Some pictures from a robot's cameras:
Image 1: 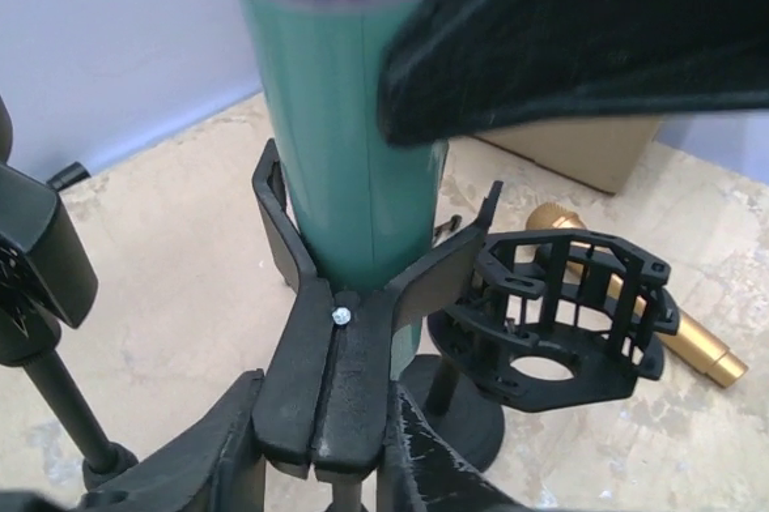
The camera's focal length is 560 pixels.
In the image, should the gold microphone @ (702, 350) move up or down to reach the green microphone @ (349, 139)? Up.
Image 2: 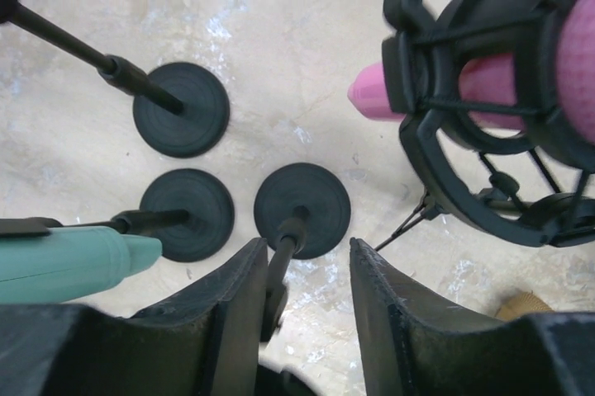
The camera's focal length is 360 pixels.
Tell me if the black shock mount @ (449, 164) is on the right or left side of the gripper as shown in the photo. Right.
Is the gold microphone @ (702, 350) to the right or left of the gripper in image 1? Right.
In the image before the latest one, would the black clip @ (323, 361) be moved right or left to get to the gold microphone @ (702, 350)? Right.
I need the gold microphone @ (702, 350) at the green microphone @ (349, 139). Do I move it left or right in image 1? Left.
